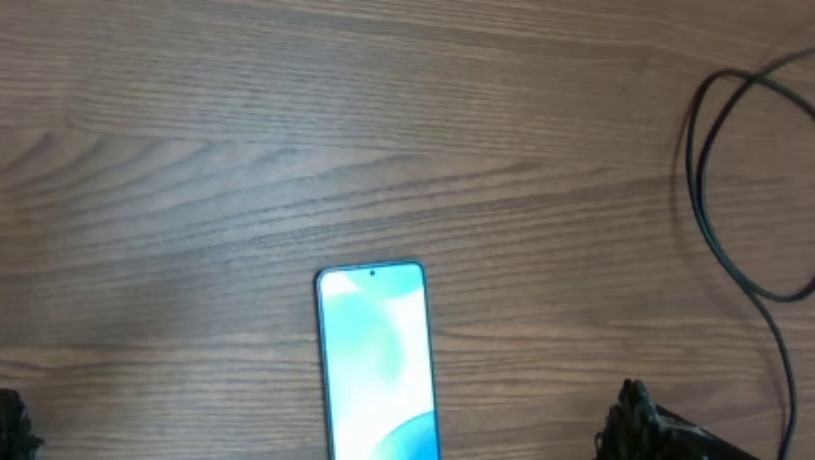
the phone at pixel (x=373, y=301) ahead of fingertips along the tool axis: 26 centimeters
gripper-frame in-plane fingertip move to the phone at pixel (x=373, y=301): Right by 3 centimeters, then down by 15 centimeters
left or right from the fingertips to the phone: Right
